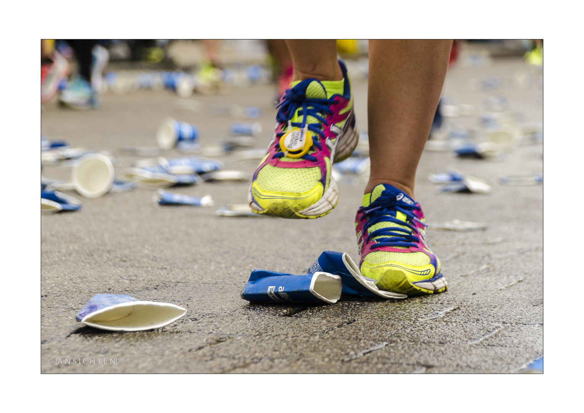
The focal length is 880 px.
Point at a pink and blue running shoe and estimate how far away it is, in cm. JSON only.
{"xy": [305, 149], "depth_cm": 102.0}
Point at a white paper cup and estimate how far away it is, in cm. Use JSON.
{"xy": [93, 175], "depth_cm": 156.0}
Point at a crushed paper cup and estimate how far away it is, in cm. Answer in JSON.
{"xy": [127, 314], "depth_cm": 89.3}
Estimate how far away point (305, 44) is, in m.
1.044
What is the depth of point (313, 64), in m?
1.059
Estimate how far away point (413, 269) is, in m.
0.986
